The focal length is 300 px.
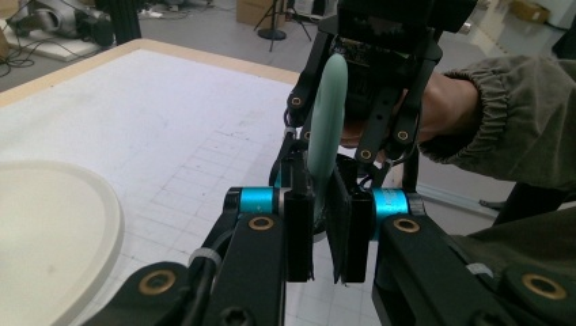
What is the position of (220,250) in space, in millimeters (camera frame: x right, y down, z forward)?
(-15, 21, 68)

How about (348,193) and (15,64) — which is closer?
(348,193)

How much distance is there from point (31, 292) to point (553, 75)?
0.420m

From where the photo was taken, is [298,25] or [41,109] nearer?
[41,109]

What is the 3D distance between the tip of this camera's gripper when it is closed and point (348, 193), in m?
0.031

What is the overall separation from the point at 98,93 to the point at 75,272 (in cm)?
31.1

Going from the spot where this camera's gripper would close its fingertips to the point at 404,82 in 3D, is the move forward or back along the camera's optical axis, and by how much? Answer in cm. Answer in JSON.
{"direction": "forward", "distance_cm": 5.1}

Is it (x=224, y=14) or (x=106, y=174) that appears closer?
(x=106, y=174)

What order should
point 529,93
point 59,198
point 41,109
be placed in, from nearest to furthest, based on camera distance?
point 529,93
point 59,198
point 41,109

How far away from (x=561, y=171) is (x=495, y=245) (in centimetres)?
13.5

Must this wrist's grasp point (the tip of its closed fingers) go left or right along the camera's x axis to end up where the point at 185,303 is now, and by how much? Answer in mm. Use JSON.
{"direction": "left", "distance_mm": 29}

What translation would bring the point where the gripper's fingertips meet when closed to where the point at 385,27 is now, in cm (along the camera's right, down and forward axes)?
(4.3, -8.0, 4.8)

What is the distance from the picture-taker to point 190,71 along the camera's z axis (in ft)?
1.741

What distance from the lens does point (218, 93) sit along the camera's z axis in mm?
481

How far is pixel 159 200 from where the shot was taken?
0.292 meters

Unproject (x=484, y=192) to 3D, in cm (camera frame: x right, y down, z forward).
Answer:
(91.9, 14.3, 136.2)

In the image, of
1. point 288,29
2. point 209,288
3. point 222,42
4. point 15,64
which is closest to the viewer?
point 209,288

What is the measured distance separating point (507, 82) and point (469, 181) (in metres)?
1.379

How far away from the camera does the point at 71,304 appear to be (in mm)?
199

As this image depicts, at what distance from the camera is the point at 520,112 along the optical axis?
0.751 feet

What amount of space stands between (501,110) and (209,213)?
268 millimetres

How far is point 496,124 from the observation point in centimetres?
23.2

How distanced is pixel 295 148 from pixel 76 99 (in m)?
0.404

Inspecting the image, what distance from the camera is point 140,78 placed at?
486mm

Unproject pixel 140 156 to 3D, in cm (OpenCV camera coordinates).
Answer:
(-16.9, -0.5, 33.8)

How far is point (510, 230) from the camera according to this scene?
33.6 centimetres

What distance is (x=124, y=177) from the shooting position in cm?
31.0
